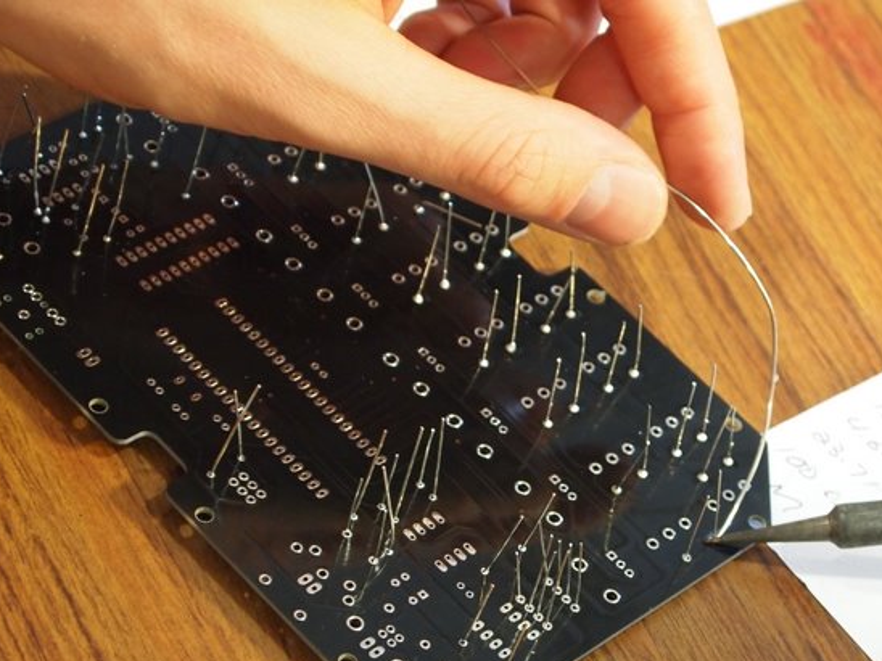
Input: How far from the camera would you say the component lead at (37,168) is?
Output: 19 in.
